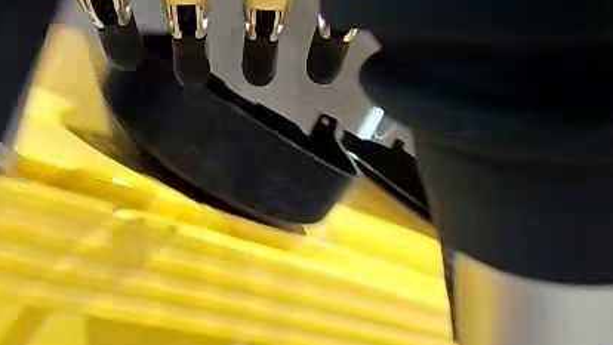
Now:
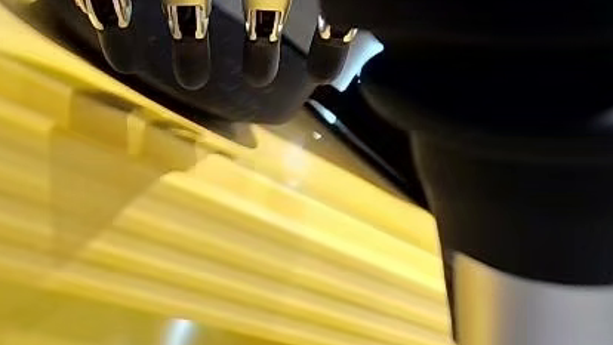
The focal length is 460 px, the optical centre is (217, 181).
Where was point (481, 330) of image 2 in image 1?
on the gripper
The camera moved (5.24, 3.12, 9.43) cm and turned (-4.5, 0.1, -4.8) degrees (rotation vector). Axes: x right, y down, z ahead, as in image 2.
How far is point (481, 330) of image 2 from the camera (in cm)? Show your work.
Same point in image 1: it moves with the camera, so can't triangulate
Depth by eye ≈ 6.9 cm
